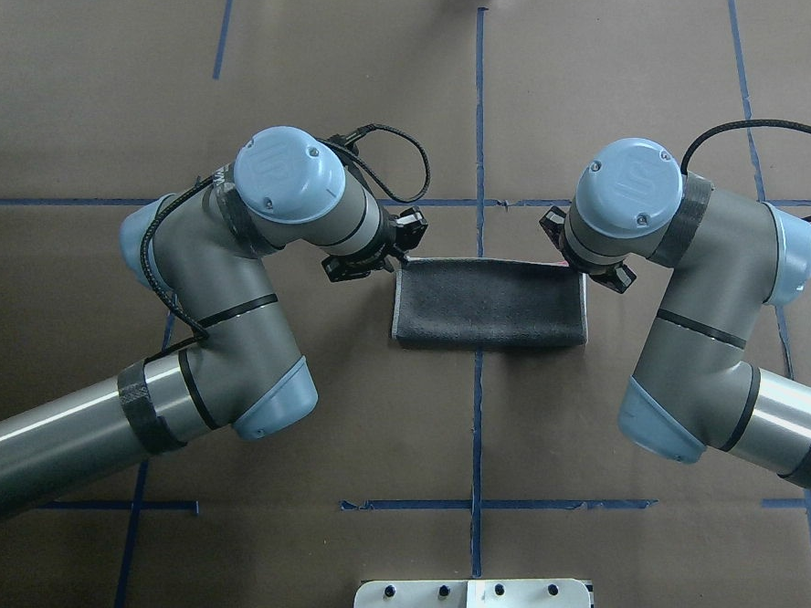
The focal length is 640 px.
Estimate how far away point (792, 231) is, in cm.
49.8
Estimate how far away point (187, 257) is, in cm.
52.1
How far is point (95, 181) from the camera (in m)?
0.901
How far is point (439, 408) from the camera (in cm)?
79.6
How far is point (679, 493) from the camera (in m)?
0.761
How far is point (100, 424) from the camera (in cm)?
49.8
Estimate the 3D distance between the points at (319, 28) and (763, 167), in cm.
70.8
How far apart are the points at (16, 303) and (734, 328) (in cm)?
87.6
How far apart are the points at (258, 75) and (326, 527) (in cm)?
66.0
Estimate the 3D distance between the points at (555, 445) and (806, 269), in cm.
39.4
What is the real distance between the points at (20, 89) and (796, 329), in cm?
116.4
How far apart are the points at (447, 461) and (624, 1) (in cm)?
76.2
